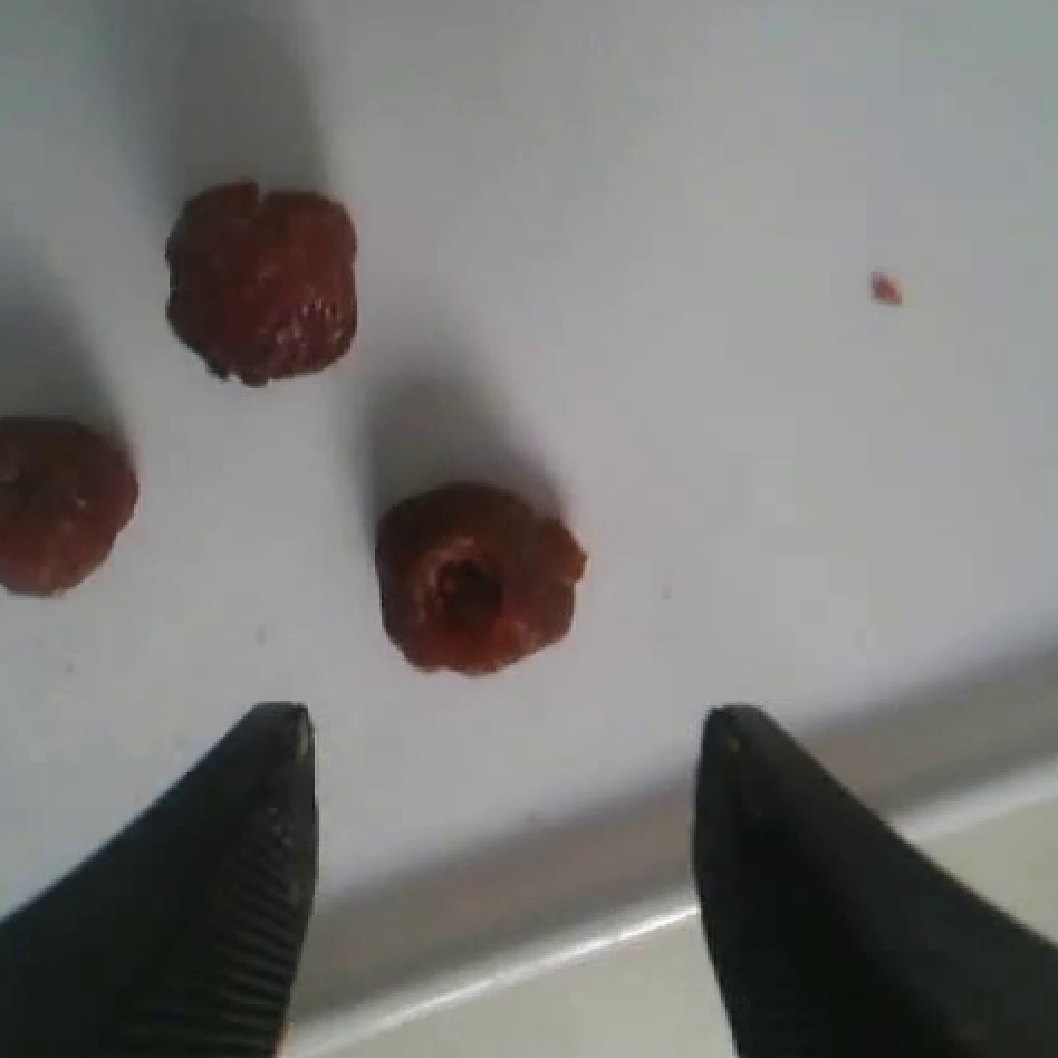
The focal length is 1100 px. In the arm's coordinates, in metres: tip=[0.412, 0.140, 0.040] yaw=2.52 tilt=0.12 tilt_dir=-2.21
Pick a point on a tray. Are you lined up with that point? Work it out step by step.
Tray: pixel (918, 527)
Spot straight below the gripper: (497, 639)
Gap right in the picture ≈ 0.066 m
Gap up in the picture ≈ 0.013 m
Picture right, in the arm's axes = (cos(yaw), sin(yaw)) = (cos(2.52), sin(2.52)) = (-0.813, 0.582)
Picture up, in the arm's axes = (-sin(yaw), cos(yaw)) = (-0.582, -0.813)
Move = gap right · picture right + gap up · picture up = 0.066 · (-0.813, 0.582) + 0.013 · (-0.582, -0.813) = (-0.061, 0.028) m
Goal = tip + move = (0.412, 0.140) + (-0.061, 0.028) = (0.351, 0.168) m
Distance to move = √((-0.061)² + 0.028²) = 0.067 m
Lined up (within 0.02 m)? 0.067 ≥ 0.02, so no
